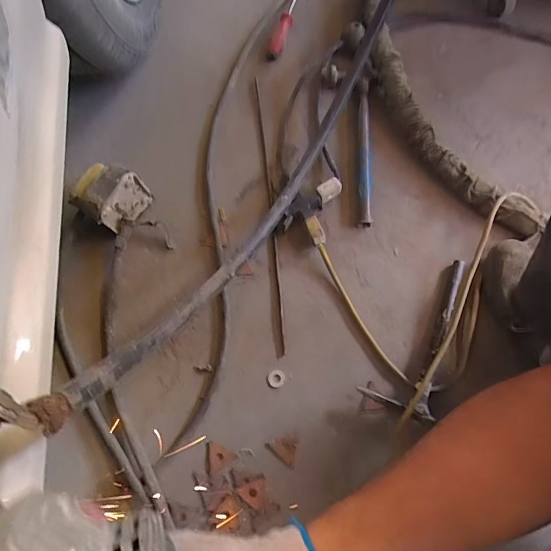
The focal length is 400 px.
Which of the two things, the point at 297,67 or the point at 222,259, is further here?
the point at 297,67

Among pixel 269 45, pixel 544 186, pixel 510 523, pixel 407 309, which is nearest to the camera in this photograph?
pixel 510 523

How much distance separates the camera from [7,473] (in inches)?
10.89

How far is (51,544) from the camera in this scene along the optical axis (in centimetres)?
17.3

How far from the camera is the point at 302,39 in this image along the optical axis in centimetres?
77.7

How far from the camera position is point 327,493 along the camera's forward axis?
51.2cm

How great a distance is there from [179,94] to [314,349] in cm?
54.4

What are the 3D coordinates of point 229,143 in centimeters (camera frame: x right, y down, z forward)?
(-8.4, -23.9, 72.0)

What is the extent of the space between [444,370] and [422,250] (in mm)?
185

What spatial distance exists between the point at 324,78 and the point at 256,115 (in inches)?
6.50

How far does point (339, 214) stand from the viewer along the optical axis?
0.64 meters

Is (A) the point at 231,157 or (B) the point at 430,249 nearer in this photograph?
(B) the point at 430,249

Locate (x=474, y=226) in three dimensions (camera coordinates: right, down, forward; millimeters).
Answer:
(315, -78, 630)

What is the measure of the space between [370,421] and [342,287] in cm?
19.3

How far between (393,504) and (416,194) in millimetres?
521

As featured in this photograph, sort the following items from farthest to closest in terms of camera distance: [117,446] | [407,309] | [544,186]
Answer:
[544,186] → [407,309] → [117,446]

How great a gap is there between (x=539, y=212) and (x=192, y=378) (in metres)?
0.59

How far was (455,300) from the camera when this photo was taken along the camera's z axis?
0.58m

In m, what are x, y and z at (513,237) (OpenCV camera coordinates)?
(0.370, -0.060, 0.619)

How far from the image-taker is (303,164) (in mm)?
635

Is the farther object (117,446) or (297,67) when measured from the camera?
(297,67)

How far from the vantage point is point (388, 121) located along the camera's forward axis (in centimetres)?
73.4

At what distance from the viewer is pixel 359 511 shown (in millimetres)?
246
